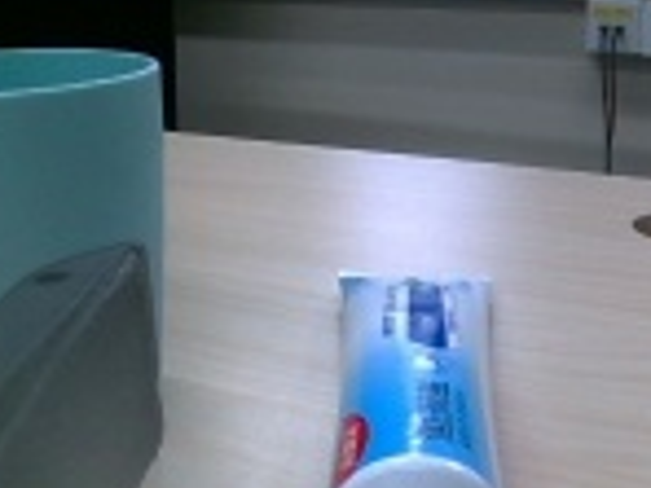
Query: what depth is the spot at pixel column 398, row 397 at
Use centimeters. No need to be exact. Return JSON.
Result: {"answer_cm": 22}
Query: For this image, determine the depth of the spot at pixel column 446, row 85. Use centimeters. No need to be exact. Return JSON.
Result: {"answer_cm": 157}
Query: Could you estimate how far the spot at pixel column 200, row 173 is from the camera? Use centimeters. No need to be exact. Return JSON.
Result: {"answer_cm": 56}
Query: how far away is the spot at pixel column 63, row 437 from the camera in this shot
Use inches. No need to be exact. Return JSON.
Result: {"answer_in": 3}
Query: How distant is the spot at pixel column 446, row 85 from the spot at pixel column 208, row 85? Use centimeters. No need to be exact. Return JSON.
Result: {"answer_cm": 46}
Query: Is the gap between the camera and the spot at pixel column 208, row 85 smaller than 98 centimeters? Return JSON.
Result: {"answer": false}
